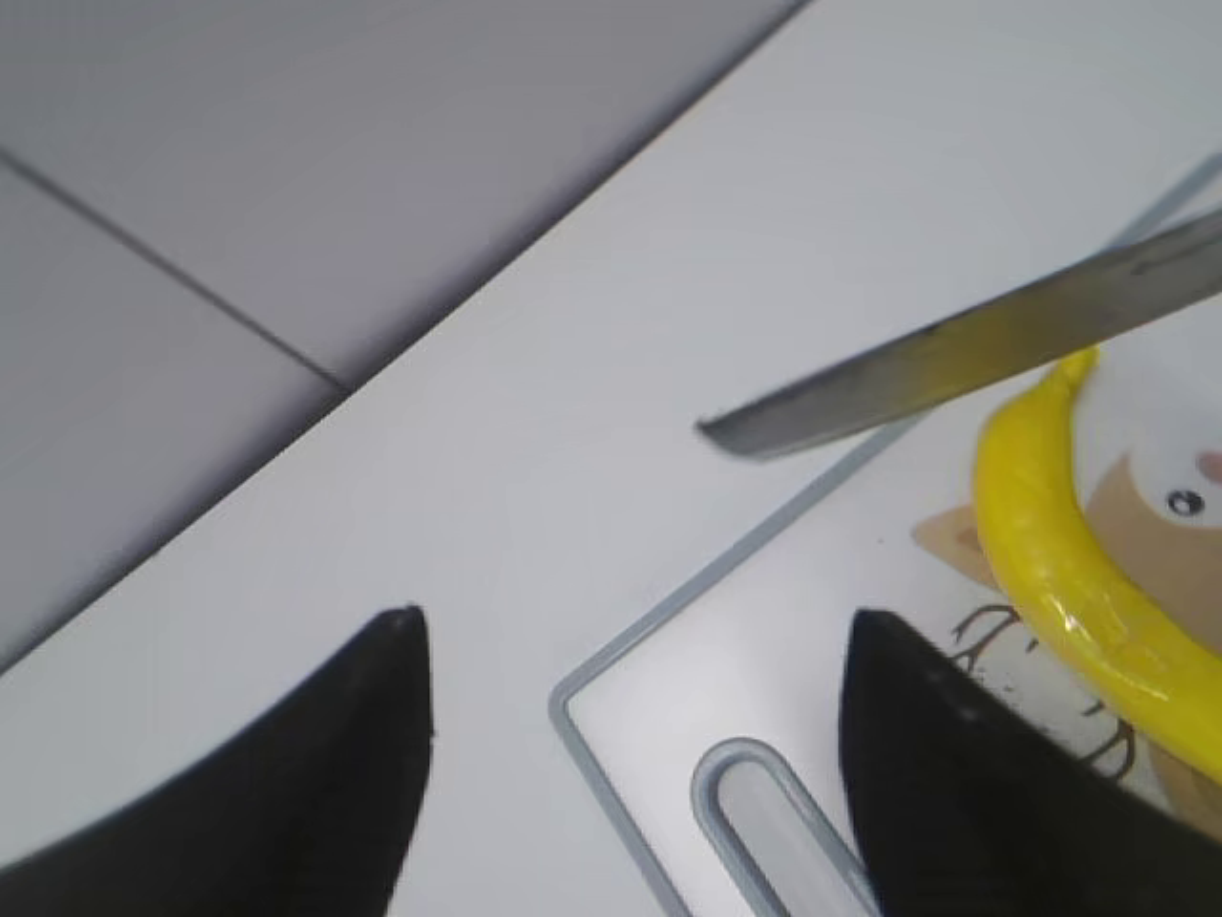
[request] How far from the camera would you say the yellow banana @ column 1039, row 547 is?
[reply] 320 millimetres
